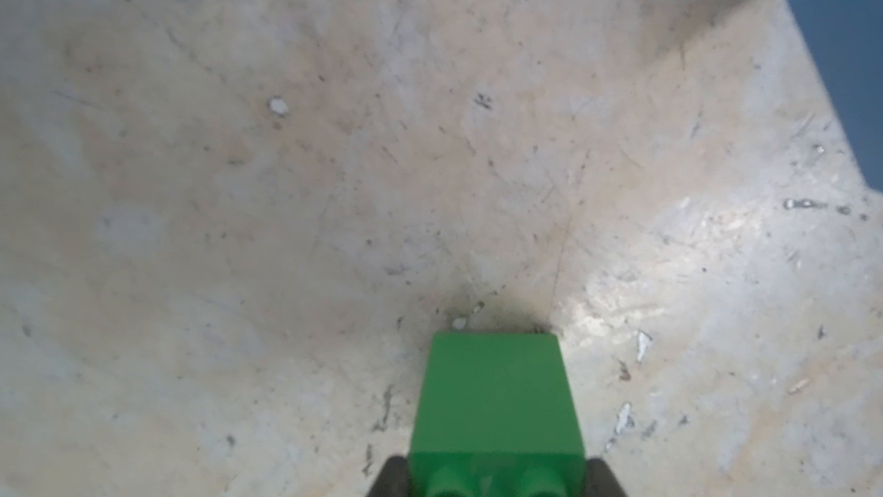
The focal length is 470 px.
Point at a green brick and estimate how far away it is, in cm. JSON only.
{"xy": [496, 446], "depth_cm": 8.3}
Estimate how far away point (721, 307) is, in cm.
11.7
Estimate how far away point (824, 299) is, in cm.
11.6
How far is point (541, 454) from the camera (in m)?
0.082
